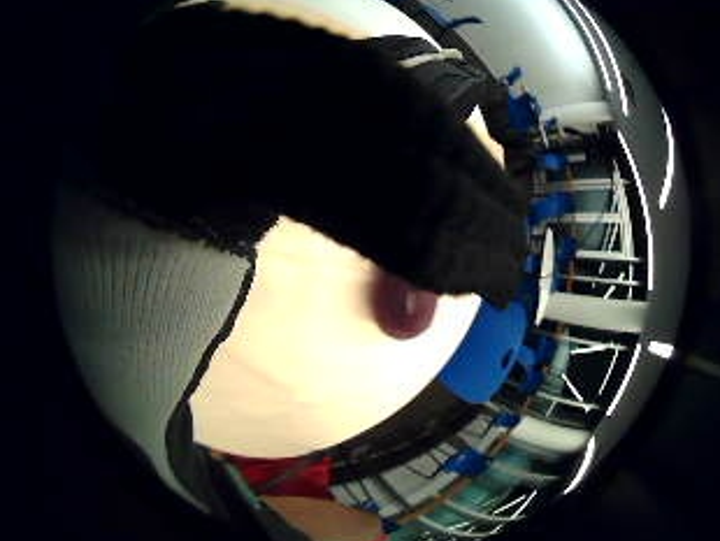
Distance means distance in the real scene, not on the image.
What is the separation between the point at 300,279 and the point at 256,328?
76 mm

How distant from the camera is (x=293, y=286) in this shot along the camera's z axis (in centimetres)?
19.0

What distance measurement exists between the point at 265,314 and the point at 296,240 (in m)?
0.089

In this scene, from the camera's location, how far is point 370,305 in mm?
244

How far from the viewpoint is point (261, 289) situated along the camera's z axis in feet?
0.569

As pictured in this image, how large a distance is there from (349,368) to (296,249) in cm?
18.8

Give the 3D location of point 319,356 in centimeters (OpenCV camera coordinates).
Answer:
(-5.4, 11.5, 21.7)

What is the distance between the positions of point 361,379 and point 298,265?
0.210 meters

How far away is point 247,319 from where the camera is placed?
0.169m

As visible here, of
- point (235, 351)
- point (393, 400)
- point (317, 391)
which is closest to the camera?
point (235, 351)

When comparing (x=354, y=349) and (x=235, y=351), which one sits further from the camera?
(x=354, y=349)

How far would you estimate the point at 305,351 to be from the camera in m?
0.207

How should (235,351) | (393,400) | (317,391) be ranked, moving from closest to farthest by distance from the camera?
1. (235,351)
2. (317,391)
3. (393,400)

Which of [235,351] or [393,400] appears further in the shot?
[393,400]

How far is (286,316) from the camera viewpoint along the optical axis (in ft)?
0.625

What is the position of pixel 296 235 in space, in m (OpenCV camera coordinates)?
(-0.070, -0.038, 0.183)

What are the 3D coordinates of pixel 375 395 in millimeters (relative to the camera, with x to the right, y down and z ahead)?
(27, 238, 289)

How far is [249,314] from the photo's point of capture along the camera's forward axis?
170 millimetres

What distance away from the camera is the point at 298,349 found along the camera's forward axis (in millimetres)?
202

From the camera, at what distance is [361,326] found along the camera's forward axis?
0.792ft

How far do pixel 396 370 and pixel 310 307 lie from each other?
0.698 ft

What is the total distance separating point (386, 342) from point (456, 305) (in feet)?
0.648

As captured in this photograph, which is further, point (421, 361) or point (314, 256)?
point (421, 361)
